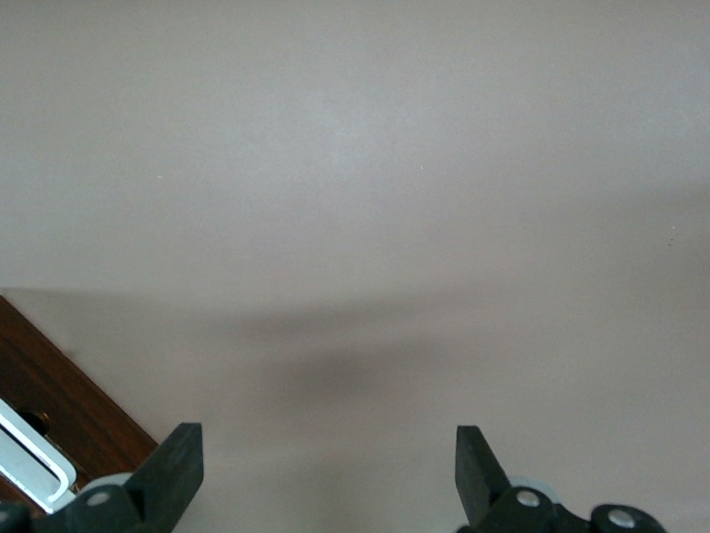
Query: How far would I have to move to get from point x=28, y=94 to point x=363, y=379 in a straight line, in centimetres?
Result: 55.3
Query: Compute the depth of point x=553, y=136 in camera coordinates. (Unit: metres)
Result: 0.546
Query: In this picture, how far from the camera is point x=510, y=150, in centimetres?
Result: 54.8
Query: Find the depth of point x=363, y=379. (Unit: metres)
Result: 0.603
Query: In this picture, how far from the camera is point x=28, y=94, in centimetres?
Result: 52.1
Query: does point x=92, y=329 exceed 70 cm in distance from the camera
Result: No.
